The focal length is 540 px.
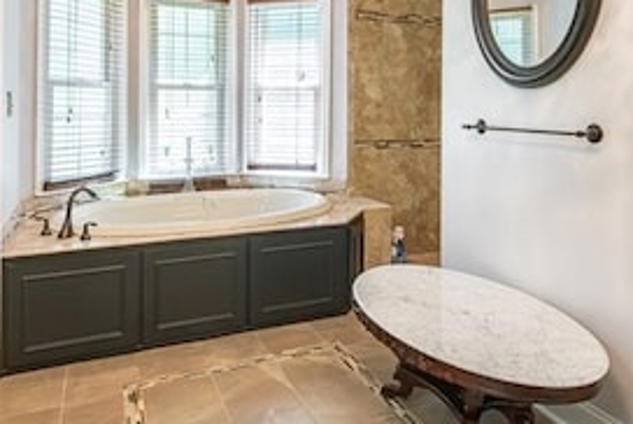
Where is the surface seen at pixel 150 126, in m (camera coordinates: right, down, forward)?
(-1.25, -0.68, 4.10)

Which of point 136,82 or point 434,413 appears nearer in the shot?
point 434,413

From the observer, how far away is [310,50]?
13.6 feet

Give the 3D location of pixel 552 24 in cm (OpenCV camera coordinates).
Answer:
(99, -79, 211)

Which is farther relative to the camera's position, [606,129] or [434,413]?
[434,413]

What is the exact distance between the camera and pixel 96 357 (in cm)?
298

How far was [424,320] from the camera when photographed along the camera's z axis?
222cm

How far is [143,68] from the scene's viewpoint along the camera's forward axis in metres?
3.97

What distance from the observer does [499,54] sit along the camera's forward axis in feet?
7.92

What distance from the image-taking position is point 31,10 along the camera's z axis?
307 centimetres

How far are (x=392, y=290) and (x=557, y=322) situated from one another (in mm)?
682

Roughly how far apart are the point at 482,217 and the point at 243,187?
2.19 meters

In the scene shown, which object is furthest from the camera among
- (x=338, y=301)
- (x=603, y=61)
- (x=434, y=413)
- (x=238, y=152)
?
(x=238, y=152)

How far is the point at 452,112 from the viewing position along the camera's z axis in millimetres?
2860

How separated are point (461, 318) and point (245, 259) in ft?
4.59

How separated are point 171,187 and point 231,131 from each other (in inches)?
25.3

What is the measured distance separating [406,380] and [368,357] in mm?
461

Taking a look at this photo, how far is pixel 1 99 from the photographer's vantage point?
2.49m

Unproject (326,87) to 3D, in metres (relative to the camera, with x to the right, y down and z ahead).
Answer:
(0.09, -1.00, 4.11)

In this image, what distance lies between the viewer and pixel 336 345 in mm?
3096

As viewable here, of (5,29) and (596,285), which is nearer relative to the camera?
(596,285)

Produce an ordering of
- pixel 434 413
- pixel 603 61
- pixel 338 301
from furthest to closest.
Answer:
1. pixel 338 301
2. pixel 434 413
3. pixel 603 61

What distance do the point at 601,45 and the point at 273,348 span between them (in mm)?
2172
